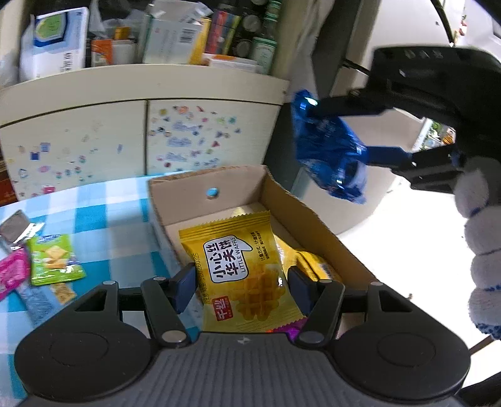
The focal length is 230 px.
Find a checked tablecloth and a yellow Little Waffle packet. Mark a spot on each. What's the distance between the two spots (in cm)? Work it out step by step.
Checked tablecloth: pixel (103, 216), depth ≈ 30.2 cm
Yellow Little Waffle packet: pixel (241, 269), depth ≈ 13.6 cm
Difference in the image plane ≈ 20.8 cm
Depth difference = 30.2 - 13.6 = 16.6 cm
Straight-line distance = sqrt(difference in the image plane^2 + depth difference^2) = sqrt(20.8^2 + 16.6^2) = 26.6 cm
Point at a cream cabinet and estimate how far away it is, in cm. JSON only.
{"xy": [141, 125], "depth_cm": 32.6}
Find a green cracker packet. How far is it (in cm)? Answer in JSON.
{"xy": [53, 260], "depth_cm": 20.4}
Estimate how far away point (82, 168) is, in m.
0.31
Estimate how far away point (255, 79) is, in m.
0.37
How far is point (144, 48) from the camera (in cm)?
25.2
